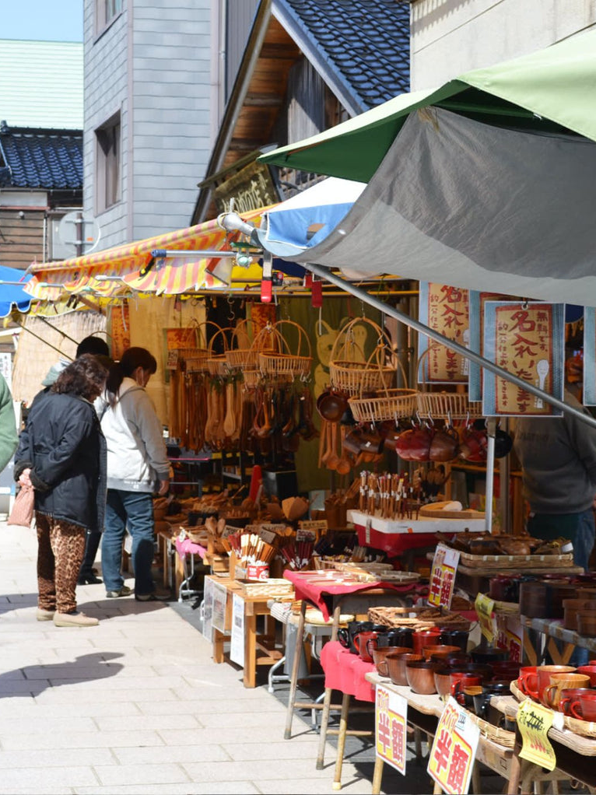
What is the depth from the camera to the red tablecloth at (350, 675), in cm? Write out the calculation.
Edge pixels: (325, 643), (373, 701)
Real size across the view ~ 33.9 cm
Size in pixels = sqrt((373 - 325)**2 + (701 - 643)**2) = 75 px
Focal length ~ 1330 px
Distance from the camera = focal length * real size / size in pixels = 1330 * 33.9 / 75 = 601.2 cm
